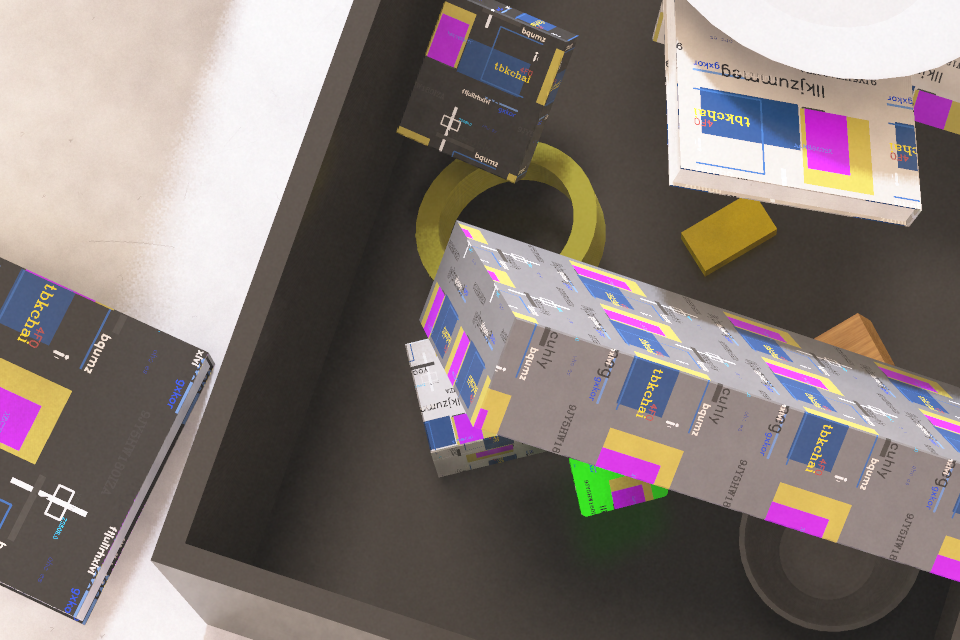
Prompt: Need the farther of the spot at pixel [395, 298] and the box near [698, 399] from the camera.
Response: spot at pixel [395, 298]

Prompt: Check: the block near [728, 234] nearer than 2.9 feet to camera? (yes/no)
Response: No

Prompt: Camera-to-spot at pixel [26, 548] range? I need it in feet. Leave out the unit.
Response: 6.1

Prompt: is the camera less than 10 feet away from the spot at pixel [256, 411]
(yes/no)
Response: Yes

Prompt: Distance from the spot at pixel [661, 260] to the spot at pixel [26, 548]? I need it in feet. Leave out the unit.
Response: 1.3

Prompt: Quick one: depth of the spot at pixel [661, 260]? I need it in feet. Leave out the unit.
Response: 6.3

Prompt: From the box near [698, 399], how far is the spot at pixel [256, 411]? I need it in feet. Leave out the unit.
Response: 0.9

